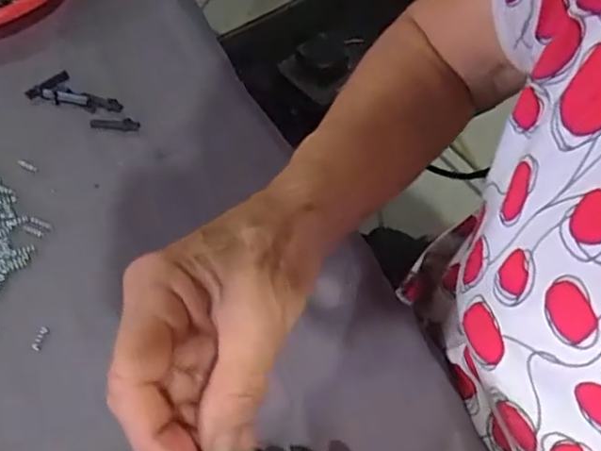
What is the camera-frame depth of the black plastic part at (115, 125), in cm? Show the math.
Edges: (89, 124), (140, 124)
Physical size parallel to the image plane ≈ 3.5 cm
Apparent size = 140 - 89 = 51 px
Focal length ≈ 600 px
Distance from the camera = focal length * physical size / apparent size = 600 * 3.5 / 51 = 41.2 cm
